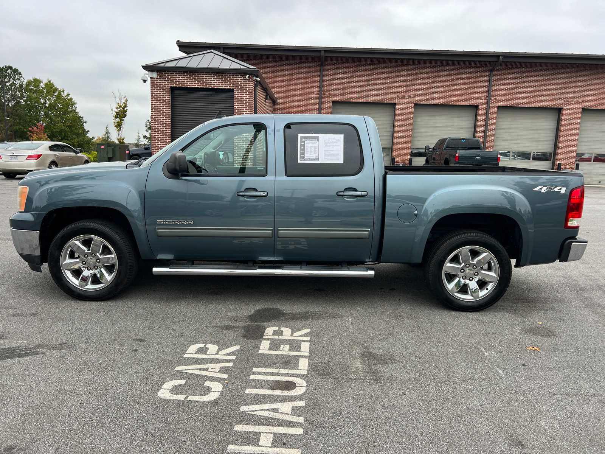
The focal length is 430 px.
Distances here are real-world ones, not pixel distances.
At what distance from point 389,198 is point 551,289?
8.86 ft

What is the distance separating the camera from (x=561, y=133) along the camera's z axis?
24125 millimetres

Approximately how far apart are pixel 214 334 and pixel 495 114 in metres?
24.0

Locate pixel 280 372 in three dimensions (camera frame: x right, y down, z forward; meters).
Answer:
(-0.16, 1.07, 3.12)

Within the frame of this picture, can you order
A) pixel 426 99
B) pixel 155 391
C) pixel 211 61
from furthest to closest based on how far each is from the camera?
pixel 426 99 → pixel 211 61 → pixel 155 391

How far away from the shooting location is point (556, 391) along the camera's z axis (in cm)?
294

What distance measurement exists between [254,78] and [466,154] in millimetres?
9226

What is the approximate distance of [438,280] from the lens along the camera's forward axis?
4395mm

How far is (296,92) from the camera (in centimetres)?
2372

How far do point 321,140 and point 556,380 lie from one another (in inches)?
114

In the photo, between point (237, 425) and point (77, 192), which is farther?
point (77, 192)

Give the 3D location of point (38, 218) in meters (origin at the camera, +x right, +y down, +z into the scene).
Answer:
(-2.73, -0.09, 4.41)

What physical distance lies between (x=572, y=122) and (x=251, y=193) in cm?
2594

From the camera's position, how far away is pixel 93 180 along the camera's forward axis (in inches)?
171

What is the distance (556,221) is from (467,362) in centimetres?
191

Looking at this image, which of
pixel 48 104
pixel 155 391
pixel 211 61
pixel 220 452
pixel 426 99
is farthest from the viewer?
pixel 48 104

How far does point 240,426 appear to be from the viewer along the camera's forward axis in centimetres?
250

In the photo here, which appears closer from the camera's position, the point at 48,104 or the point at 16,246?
the point at 16,246

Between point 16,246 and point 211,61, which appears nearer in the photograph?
point 16,246

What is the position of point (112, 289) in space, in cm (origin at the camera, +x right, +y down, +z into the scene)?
(-200, 66, 448)

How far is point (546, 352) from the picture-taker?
11.7 ft

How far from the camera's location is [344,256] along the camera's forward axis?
4.46 m

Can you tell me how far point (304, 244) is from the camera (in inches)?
172
